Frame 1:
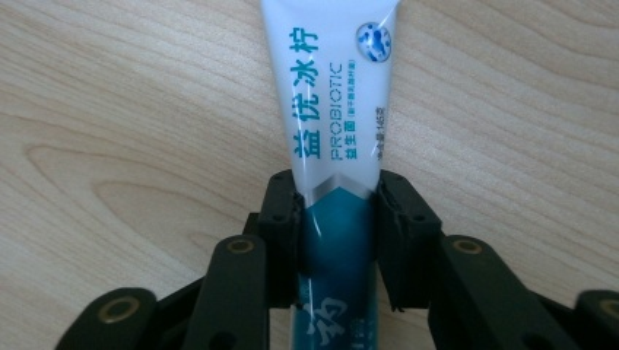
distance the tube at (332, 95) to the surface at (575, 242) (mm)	107
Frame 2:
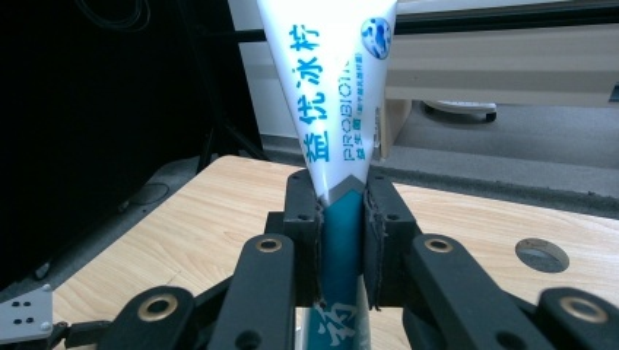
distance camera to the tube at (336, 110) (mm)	81
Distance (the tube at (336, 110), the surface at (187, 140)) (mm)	1716
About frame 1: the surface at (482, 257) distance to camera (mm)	65
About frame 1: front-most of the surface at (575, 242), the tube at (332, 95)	tube at (332, 95)
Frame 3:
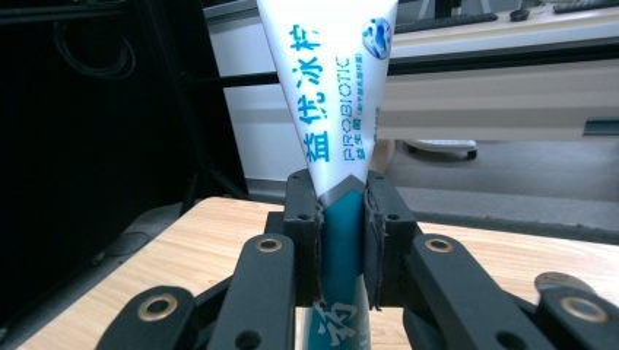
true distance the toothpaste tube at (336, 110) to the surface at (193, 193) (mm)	1620
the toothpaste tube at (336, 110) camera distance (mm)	81
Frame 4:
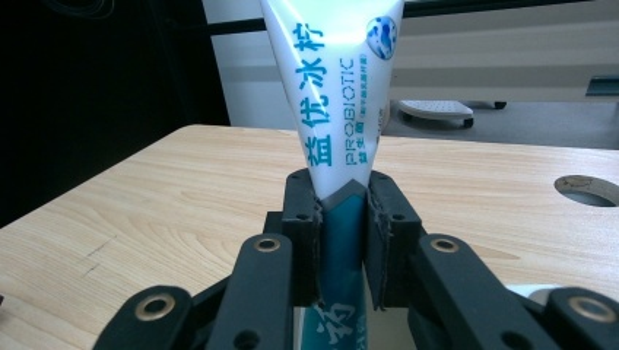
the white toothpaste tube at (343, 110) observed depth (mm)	80
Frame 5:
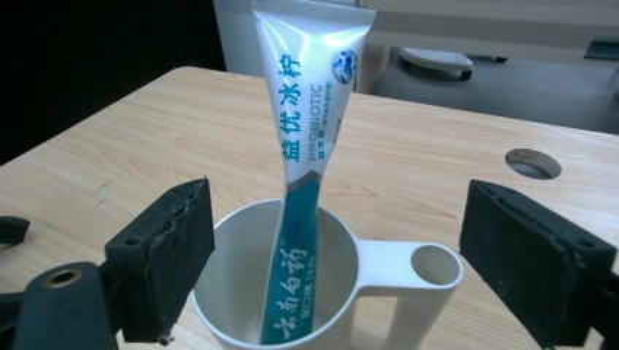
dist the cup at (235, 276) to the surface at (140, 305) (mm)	117
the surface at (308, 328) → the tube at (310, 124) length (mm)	100
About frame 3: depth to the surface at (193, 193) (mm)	1587
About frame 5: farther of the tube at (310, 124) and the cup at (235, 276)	cup
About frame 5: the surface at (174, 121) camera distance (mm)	426
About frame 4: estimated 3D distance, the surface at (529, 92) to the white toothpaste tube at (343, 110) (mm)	1373
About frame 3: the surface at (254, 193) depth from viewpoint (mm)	1847
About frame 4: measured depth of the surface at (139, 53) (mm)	1335
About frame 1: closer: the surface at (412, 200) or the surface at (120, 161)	surface at (412, 200)
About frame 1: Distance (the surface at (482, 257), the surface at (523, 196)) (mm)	64
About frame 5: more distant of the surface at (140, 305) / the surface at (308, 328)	surface at (308, 328)
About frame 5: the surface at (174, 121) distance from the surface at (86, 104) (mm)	1180
